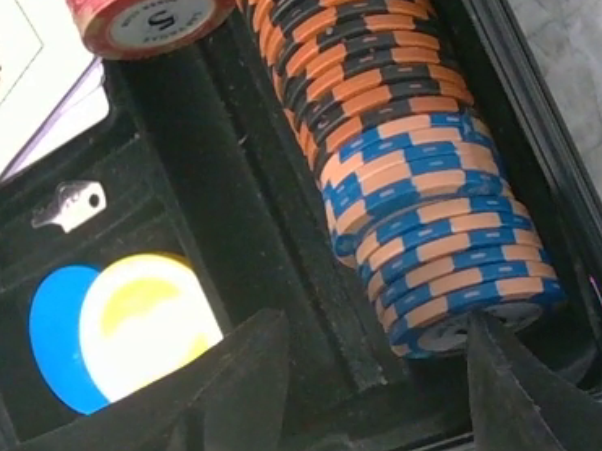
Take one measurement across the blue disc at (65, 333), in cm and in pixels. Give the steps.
Physical size ≈ 4.6 cm
Endpoints: (61, 268), (71, 407)
Size in the image = √((71 - 61)² + (407 - 268)²) = 139 px
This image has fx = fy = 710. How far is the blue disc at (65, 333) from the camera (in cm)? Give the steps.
Distance from the camera = focal length × physical size / size in the image = 710 × 4.6 / 139 = 23.5 cm
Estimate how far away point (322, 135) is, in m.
0.144
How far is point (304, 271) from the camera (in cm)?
19.2
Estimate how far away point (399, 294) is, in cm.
13.9
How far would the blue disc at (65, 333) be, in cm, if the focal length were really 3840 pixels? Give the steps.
Distance from the camera = focal length × physical size / size in the image = 3840 × 4.6 / 139 = 127.1 cm
